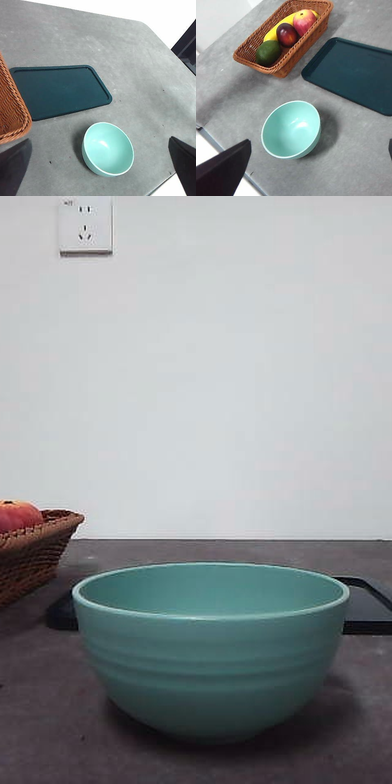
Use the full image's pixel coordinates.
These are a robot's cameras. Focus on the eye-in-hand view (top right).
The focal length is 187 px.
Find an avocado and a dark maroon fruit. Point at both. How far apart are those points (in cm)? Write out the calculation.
Avocado: at (268, 52), depth ≈ 51.8 cm
Dark maroon fruit: at (286, 34), depth ≈ 53.6 cm
Gap across the image ≈ 7.2 cm
Depth gap = 53.6 − 51.8 = 1.8 cm
Straight-line distance = √(gap across the image² + depth gap²) = √(7.2² + 1.8²) = 7.4 cm
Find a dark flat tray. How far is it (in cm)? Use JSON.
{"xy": [366, 73], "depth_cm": 44.9}
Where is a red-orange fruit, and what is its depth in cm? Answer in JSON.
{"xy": [303, 21], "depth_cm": 52.6}
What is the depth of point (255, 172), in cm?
39.0
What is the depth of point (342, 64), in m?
0.487
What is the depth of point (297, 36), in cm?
56.2
